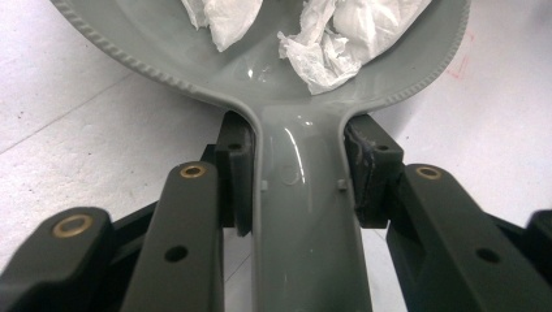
- Of the spot at pixel (375,191) and the scraps @ (345,39), which has the smaller depth?
= spot at pixel (375,191)
- Looking at this photo, what's the depth of the spot at pixel (284,63), in cm? Roughly is fine. Leave out the unit.
= 12
- am i right that the spot at pixel (55,254) is further from camera than the spot at pixel (378,130)
Yes or no?
= No
